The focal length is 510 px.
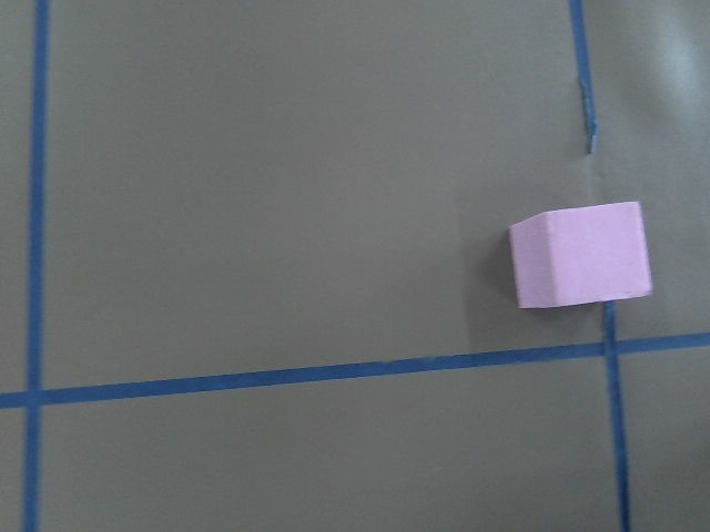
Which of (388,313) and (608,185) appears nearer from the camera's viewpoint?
(388,313)

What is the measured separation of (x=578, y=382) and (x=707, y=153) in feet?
0.677

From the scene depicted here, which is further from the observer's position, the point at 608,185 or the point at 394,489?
the point at 608,185

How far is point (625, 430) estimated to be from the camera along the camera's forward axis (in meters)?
0.369

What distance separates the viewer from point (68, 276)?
344 millimetres

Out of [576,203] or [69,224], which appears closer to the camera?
[69,224]

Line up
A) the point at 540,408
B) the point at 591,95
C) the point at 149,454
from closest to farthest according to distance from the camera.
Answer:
the point at 149,454 → the point at 540,408 → the point at 591,95

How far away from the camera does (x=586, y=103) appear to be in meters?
0.390

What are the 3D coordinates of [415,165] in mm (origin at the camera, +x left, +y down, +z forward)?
(-44, -74, 373)

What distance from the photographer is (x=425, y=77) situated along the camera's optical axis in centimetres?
38.1

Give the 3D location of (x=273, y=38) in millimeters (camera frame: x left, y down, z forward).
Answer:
(59, -167, 373)

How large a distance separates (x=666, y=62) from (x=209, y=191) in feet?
1.191

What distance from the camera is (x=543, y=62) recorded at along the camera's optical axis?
39.1cm

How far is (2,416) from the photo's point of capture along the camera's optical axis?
0.333 meters

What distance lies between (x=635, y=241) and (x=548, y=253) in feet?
0.181

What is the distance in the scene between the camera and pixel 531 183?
380 mm

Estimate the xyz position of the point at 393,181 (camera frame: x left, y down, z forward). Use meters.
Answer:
(-0.028, -0.063, 0.371)

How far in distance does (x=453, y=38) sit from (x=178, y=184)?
9.01 inches

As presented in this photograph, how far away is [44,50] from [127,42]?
5.6 centimetres

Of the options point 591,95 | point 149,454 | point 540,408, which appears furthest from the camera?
point 591,95

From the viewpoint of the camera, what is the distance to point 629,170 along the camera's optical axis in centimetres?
38.8

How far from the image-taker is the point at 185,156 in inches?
14.12

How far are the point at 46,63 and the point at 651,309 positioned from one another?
46.7cm
